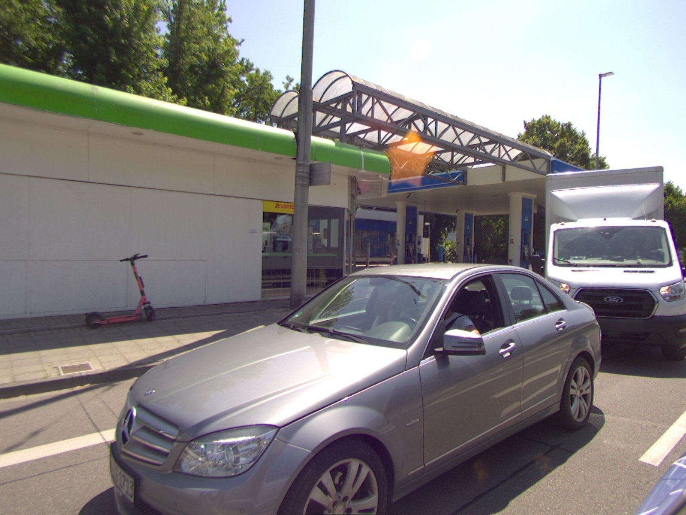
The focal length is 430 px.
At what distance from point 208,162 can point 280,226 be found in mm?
2330

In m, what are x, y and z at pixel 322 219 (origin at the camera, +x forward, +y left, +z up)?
(17.37, 0.83, 1.47)

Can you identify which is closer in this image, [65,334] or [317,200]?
[65,334]

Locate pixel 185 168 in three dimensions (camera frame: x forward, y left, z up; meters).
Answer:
(9.15, 3.37, 1.84)

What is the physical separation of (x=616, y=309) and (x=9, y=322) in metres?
9.46

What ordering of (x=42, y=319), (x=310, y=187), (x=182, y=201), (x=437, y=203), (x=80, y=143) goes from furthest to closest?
(x=437, y=203) > (x=310, y=187) > (x=182, y=201) > (x=80, y=143) > (x=42, y=319)

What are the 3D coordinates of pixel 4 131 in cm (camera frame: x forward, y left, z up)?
(718, 569, 203)

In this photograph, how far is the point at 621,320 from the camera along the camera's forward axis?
5.95 metres

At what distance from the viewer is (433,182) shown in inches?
944

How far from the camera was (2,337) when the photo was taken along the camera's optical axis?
6421 mm

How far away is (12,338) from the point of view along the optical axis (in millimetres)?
6364

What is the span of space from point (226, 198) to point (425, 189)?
16824 millimetres

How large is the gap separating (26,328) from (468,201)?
1127 inches

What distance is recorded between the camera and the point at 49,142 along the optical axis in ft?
24.9

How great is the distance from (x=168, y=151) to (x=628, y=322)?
28.7 feet

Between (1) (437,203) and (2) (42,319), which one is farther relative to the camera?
(1) (437,203)

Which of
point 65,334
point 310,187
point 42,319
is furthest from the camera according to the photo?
point 310,187

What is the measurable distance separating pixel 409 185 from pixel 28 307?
20782 mm

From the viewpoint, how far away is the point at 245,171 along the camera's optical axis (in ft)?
33.0

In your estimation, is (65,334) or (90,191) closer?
(65,334)

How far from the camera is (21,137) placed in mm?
7326

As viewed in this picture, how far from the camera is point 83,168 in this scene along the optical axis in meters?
7.92

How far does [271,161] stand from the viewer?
1043 cm
